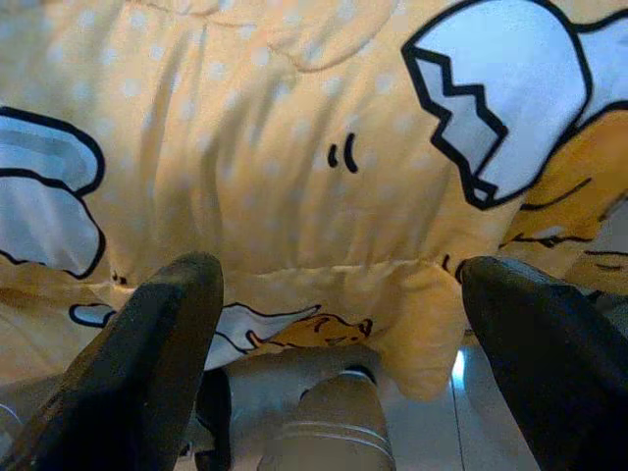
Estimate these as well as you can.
Prompt: How far off is the surface at (330, 244) from the surface at (396, 322)?
A: 137 millimetres B: 95 millimetres C: 66 millimetres D: 46 millimetres
Response: A

Prompt: How far off is the surface at (271, 324) from the surface at (372, 253)?
A: 79 millimetres B: 134 millimetres C: 385 millimetres D: 227 millimetres
Response: B

Prompt: How far off is the surface at (423, 36) from the surface at (441, 252)?
A: 143 millimetres B: 91 millimetres
Response: A

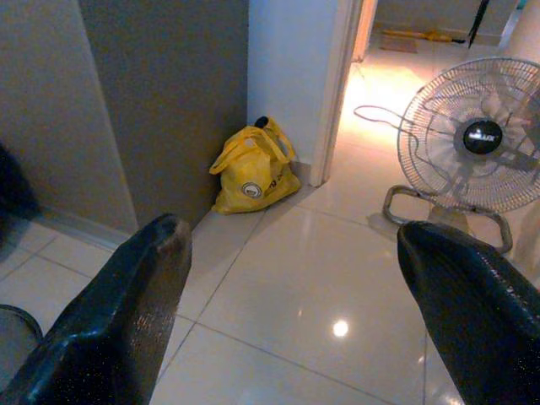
Prompt: How far off is the surface at (120, 40) from the surface at (234, 195)?
A: 554 millimetres B: 915 millimetres
Response: A

Prompt: How far off is the surface at (230, 13) from the surface at (294, 143)?
A: 283 millimetres B: 742 millimetres C: 1201 millimetres D: 458 millimetres
Response: D

Prompt: How far off is the surface at (109, 110) from the surface at (256, 148)?
A: 230 millimetres B: 940 millimetres C: 465 millimetres D: 114 millimetres
Response: C

